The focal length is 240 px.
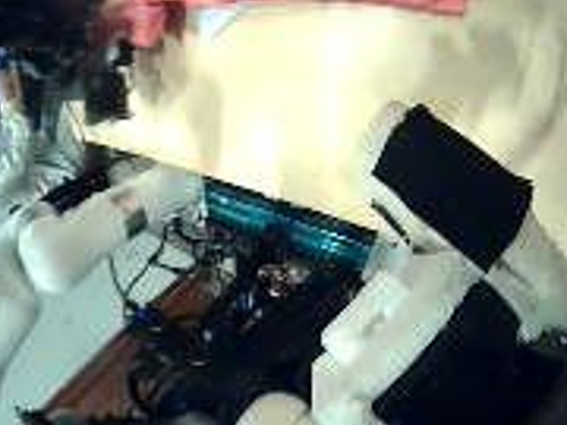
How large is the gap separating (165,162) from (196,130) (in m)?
0.116

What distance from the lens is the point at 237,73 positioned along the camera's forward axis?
0.254 m

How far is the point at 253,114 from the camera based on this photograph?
27.2 cm

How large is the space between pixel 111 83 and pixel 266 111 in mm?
212

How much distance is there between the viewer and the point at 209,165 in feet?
1.137

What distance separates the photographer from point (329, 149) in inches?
9.92

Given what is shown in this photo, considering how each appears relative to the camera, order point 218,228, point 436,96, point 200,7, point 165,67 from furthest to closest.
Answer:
1. point 218,228
2. point 165,67
3. point 200,7
4. point 436,96

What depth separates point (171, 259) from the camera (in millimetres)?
1823

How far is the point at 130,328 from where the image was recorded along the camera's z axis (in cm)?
22.0

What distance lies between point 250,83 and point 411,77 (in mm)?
172

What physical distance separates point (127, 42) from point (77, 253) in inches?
11.62

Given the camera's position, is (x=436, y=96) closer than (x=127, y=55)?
Yes

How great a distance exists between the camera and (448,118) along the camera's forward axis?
0.181 m

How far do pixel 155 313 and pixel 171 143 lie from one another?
26.5 cm

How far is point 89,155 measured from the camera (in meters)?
1.111

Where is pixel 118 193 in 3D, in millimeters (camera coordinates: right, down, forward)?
(-270, -32, 337)

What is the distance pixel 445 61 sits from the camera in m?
0.158

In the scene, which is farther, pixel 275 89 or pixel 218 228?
pixel 218 228

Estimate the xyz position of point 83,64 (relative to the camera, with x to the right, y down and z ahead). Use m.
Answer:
(-0.247, -0.186, 0.204)

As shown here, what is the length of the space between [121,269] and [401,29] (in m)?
2.123

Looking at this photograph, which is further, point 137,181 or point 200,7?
point 137,181

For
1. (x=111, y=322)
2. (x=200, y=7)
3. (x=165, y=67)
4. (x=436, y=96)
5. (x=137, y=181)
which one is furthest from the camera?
(x=111, y=322)

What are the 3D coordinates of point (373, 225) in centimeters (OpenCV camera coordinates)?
(10.6, 1.5, 27.1)
